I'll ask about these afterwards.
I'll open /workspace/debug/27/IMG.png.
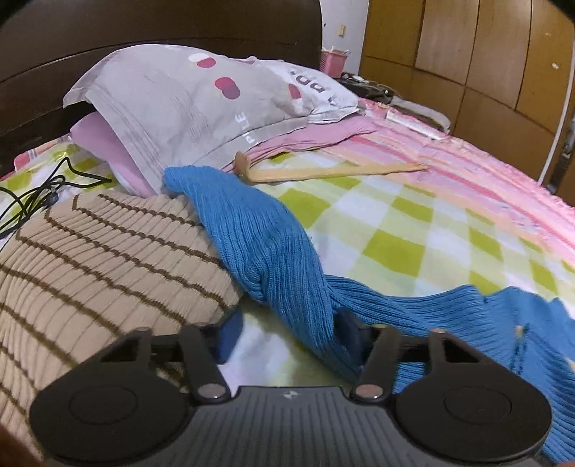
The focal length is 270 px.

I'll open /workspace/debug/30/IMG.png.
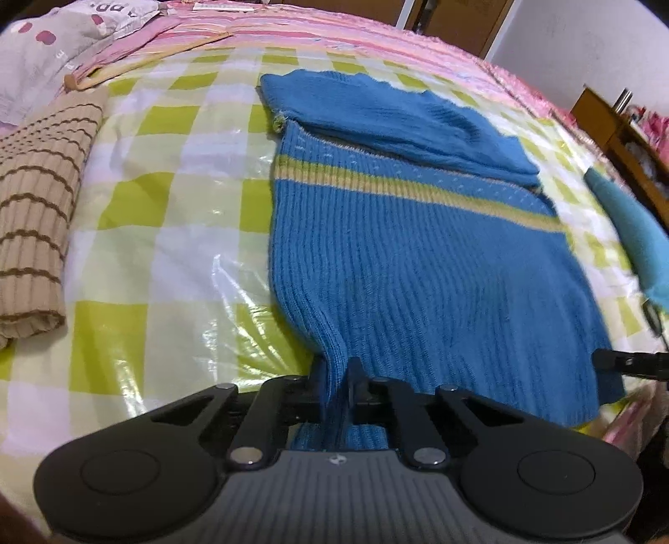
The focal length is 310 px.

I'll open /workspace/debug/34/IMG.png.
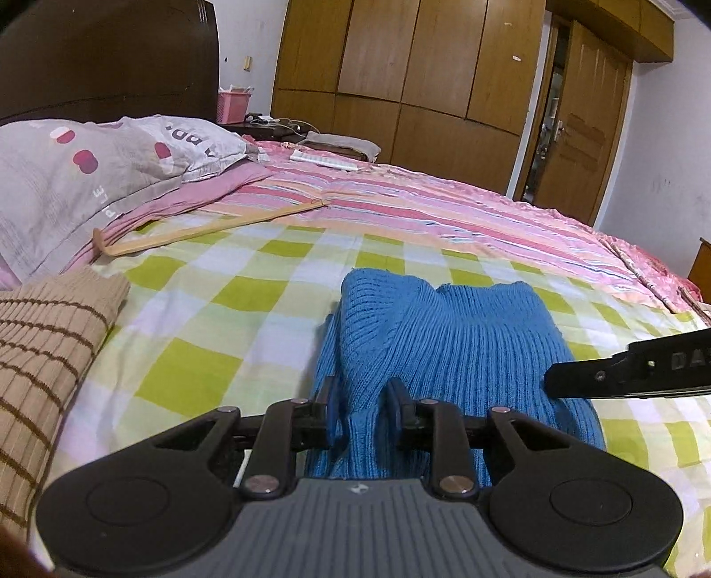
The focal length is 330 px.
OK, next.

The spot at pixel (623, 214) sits 2.15 m from the camera.
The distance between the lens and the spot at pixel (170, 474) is 0.06 m.
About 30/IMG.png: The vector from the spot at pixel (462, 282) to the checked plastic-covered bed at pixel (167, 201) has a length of 0.22 m.
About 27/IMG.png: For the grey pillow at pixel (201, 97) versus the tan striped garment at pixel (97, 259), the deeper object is the grey pillow.
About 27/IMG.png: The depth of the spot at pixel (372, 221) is 0.28 m.
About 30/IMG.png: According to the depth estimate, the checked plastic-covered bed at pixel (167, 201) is 0.20 m from the camera.
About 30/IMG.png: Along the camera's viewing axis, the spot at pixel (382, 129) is 0.27 m out.
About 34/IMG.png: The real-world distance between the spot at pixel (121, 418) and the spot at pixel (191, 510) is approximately 0.15 m.
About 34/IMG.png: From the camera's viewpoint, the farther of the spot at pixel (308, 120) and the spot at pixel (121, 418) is the spot at pixel (308, 120).
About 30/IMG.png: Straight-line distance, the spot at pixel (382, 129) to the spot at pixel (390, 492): 0.30 m.
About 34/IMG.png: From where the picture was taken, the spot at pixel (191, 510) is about 0.05 m away.
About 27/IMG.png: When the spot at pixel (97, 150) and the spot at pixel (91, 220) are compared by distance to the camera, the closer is the spot at pixel (91, 220).
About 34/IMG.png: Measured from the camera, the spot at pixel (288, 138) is 1.22 m away.
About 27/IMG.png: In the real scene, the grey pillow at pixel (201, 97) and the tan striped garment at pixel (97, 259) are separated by 0.23 m, point to point.
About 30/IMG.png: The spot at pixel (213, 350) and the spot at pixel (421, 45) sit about 1.05 m from each other.
